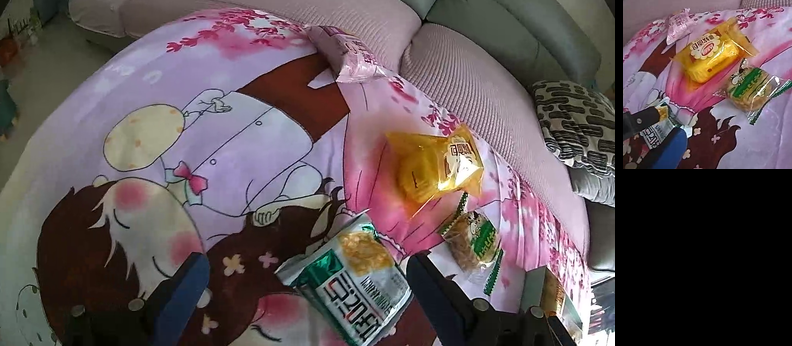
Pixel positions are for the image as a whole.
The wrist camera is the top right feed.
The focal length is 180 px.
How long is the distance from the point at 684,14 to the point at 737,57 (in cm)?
16.6

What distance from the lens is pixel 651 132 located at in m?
0.22

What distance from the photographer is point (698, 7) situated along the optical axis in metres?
0.45

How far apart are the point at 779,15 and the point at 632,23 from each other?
0.63 meters

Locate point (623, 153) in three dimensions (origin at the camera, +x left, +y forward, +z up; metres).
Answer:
(0.148, 0.262, -0.112)

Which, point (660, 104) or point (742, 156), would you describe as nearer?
point (742, 156)

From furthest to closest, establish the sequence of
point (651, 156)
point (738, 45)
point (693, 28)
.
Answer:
point (693, 28), point (738, 45), point (651, 156)

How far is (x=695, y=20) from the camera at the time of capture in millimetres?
367

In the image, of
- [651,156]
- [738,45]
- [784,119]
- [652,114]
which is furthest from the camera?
[738,45]

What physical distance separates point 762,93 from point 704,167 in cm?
10.5

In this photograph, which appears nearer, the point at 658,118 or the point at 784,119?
the point at 784,119

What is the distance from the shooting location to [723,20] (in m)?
0.32

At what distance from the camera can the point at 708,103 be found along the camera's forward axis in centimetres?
23.0

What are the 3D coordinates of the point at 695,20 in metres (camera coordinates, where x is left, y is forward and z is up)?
(0.031, 0.371, 0.136)

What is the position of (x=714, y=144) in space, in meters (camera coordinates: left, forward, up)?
(-0.006, 0.194, -0.067)

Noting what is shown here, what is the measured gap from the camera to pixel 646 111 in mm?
186

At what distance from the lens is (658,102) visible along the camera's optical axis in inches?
10.66

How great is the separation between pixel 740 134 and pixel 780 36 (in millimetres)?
148

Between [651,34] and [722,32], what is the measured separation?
0.27 metres

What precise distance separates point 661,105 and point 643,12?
56.4 centimetres

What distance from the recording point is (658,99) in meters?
0.28

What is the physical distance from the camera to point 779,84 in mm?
188
